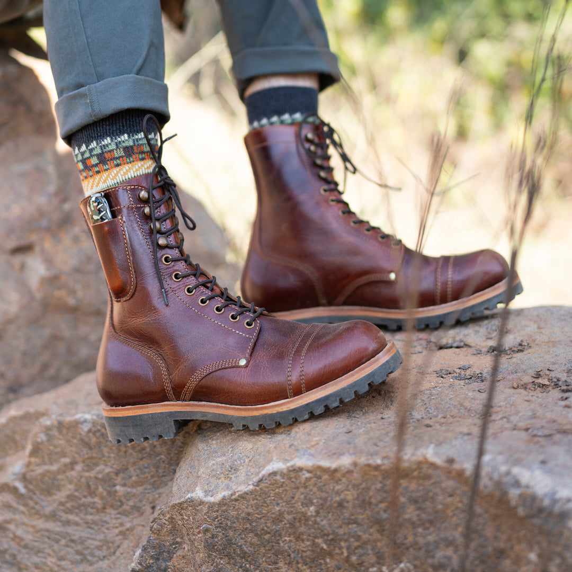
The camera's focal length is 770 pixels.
Prompt: For this image, determine the depth of the boot @ (204,333). I need it in centimetres.
Response: 75.3 centimeters

Prompt: For this image, determine the depth of the leather upper @ (337,240). I need it in centimetres.
Response: 90.4 centimeters

Prompt: For this image, determine the depth of the dark brown shoelace @ (173,229). I need it in centimetres.
Response: 77.8 centimeters

Prompt: For this image, determine the depth of the point at (294,131). I need it in centimetres.
Response: 91.1 centimeters

Prompt: For this image, determine the depth of the patterned wool sock @ (113,150). I need it in centimetres.
Response: 75.0 centimeters

Prompt: For this image, determine the depth of the rolled trouser cuff @ (110,101). I need it in centimetres.
Response: 73.1 centimeters

Prompt: How much extra depth does the point at (53,252) have over the point at (306,482)? I need it in centimetres.
Response: 43.7 centimeters

